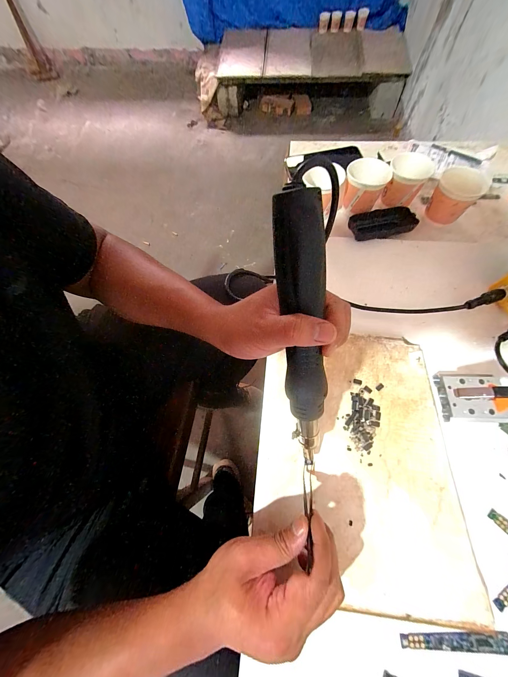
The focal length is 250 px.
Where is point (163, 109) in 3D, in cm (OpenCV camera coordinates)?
(-67.1, -170.4, 184.8)

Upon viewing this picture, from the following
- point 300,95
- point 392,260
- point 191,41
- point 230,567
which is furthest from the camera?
point 191,41

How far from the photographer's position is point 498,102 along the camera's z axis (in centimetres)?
92.1

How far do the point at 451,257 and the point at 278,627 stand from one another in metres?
0.513

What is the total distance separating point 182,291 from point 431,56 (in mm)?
2136

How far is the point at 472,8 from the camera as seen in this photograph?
1140 mm

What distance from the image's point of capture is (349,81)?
5.187 feet

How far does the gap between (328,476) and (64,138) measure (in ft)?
8.945

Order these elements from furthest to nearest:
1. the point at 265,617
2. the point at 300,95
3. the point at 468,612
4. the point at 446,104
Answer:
the point at 300,95 → the point at 446,104 → the point at 468,612 → the point at 265,617

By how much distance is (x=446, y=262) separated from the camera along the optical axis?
0.405m

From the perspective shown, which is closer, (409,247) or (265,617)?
(265,617)

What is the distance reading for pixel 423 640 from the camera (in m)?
0.237

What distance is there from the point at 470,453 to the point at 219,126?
223.5 cm

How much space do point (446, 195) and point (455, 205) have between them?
24 mm

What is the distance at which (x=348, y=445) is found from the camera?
11.73 inches

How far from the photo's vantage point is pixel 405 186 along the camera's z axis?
417mm

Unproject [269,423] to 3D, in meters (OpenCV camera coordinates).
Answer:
(0.020, 0.110, 0.321)

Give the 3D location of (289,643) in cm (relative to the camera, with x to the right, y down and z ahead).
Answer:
(2.5, 21.7, 17.7)

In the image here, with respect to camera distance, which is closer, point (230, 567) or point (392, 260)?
point (230, 567)

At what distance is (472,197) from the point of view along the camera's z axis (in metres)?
0.387

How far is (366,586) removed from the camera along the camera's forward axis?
248 millimetres

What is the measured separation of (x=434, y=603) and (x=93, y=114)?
2.934 m
